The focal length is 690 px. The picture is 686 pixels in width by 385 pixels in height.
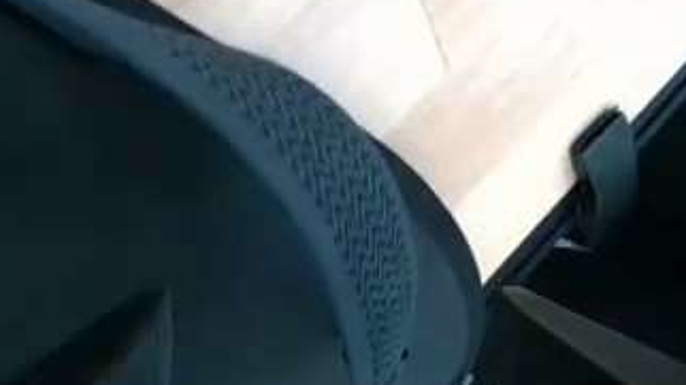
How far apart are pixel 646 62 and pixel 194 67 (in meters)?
0.228

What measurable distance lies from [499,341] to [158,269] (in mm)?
81

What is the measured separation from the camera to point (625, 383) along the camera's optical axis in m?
0.077

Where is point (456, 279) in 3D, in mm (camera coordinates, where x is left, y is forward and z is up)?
(-33, 209, -26)

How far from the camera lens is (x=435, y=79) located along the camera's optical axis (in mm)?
206

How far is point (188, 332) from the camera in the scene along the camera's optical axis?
16.5 cm

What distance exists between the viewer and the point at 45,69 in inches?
4.76

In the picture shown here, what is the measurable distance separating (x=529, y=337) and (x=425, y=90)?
0.119 m

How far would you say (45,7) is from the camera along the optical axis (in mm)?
95

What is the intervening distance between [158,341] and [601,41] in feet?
0.684

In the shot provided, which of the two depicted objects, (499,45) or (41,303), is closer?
(41,303)

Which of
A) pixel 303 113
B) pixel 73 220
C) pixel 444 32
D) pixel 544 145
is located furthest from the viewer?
pixel 544 145

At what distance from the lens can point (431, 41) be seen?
198 mm

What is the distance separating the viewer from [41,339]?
0.471ft

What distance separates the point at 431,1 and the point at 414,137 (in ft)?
0.133

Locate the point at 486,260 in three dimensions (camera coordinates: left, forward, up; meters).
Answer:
(-0.052, 0.261, -0.025)

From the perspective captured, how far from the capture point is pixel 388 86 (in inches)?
7.69

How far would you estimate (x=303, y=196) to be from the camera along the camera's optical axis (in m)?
0.100

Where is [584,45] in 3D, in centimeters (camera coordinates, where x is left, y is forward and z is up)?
(-8.2, 24.6, 5.0)

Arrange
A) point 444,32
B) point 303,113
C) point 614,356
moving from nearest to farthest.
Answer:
point 614,356 → point 303,113 → point 444,32

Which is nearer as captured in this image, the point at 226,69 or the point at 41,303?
the point at 226,69

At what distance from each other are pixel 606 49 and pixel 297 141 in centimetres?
18.5

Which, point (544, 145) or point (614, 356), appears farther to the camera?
point (544, 145)
